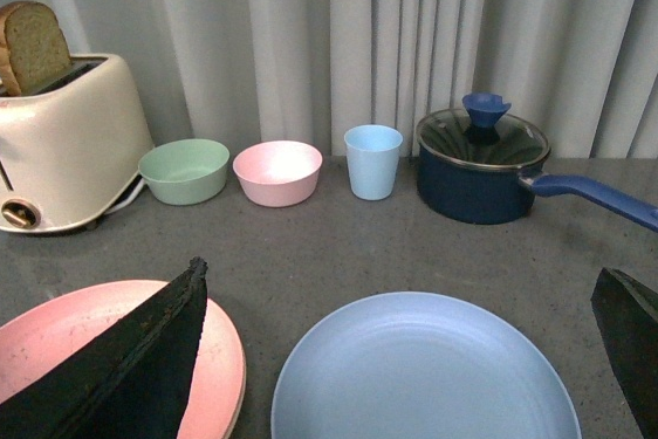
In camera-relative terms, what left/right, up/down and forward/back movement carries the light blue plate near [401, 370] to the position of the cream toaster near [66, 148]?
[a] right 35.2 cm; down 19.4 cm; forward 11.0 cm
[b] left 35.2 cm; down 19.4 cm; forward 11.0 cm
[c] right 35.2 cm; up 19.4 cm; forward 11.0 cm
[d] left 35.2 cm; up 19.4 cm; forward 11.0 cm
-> [d] left 35.2 cm; up 19.4 cm; forward 11.0 cm
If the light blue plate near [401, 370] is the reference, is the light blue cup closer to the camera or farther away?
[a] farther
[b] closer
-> [a] farther
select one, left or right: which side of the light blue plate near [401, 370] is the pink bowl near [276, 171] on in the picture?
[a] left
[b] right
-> [a] left
